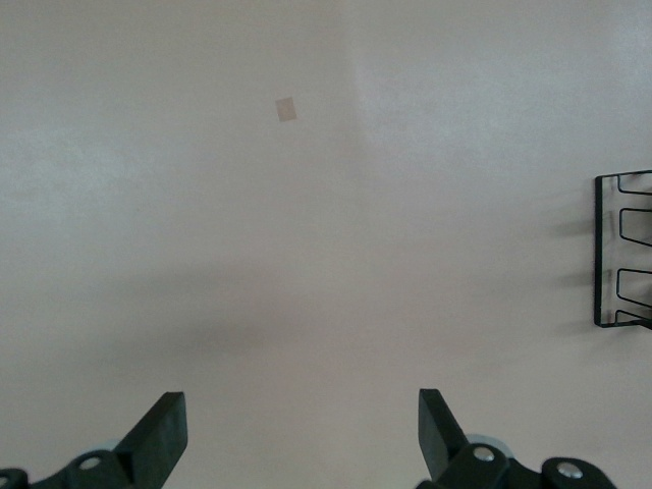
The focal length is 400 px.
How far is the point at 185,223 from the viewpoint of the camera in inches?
22.20

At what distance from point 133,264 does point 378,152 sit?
387mm

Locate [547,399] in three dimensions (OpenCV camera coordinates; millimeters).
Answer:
(341, 236, 611)

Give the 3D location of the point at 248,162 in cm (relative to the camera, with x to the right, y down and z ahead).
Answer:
(-11.3, -12.1, 55.1)

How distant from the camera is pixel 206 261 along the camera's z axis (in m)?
0.573

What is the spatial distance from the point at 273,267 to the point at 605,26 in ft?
1.840

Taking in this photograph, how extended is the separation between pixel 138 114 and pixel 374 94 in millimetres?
326

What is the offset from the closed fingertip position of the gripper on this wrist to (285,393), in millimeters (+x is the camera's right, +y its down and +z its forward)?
(-56, 160, 441)

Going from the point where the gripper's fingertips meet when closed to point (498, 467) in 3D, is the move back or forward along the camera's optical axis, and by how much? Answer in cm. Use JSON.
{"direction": "back", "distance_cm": 6.6}

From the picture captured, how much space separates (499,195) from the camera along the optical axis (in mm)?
562

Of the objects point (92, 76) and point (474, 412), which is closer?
point (92, 76)

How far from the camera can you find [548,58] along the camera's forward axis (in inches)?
21.04

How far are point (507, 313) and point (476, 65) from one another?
14.06 inches

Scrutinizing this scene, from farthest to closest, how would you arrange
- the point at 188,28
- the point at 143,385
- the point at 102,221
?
the point at 143,385 > the point at 102,221 > the point at 188,28

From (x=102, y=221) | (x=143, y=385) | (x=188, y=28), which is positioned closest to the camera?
(x=188, y=28)

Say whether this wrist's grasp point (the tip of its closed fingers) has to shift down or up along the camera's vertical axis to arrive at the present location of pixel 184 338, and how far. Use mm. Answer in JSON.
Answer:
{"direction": "down", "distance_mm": 73}

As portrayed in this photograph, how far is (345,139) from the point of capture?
54.8 centimetres

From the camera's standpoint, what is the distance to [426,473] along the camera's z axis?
0.628 m

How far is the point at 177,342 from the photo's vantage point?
0.591 metres

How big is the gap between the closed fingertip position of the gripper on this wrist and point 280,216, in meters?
0.418

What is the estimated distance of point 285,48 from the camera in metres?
0.529

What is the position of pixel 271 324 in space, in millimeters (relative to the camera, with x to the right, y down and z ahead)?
(-86, 112, 588)

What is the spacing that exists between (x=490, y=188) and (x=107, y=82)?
551 mm

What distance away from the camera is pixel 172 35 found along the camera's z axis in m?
0.525

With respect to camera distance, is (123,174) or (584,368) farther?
(584,368)

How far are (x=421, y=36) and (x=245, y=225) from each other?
354 mm
